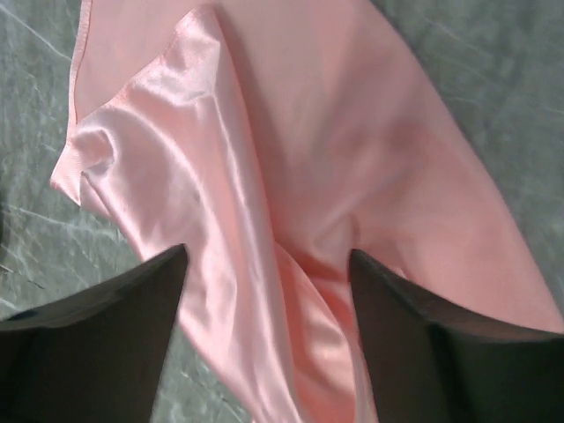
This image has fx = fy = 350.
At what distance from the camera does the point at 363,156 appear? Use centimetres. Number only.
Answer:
21.1
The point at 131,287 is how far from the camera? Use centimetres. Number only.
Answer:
9.5
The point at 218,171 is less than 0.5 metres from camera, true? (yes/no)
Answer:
yes
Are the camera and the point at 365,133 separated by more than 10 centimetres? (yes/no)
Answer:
yes
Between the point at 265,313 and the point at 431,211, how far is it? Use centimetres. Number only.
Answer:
11.5
